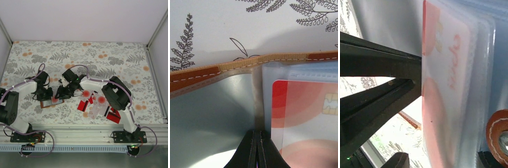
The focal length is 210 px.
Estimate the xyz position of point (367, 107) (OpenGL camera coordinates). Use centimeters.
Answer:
(-3.1, -1.3, -11.9)

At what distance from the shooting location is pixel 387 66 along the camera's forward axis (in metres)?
0.106

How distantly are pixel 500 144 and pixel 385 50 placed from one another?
76mm

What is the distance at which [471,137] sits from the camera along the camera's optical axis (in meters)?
0.084

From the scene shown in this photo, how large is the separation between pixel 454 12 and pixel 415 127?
118mm

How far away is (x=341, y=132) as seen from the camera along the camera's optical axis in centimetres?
10.7

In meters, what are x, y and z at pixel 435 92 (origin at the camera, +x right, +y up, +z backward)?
(0.005, -0.004, -0.099)

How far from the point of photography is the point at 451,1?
0.082 metres

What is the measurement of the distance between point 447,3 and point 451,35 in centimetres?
1.4

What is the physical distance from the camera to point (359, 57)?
94 mm

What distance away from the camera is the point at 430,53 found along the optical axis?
0.321 feet

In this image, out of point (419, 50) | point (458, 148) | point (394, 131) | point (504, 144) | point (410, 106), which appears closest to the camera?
point (504, 144)

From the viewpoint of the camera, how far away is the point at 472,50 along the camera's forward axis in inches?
2.72

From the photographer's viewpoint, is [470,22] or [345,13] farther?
[345,13]

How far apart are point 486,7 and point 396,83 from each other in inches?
2.82

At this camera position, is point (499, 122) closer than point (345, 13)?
Yes

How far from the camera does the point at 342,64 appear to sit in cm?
9.0

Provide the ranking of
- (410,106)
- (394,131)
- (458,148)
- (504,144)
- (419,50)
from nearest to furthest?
(504,144) < (458,148) < (419,50) < (410,106) < (394,131)

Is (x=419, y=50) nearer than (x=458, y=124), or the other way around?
(x=458, y=124)

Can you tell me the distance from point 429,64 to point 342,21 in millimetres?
162

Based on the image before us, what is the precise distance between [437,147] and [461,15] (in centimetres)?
6.4

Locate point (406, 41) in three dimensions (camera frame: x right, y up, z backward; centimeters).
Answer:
(-1.1, 2.8, -14.4)

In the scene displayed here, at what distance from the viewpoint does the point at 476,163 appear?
0.289ft
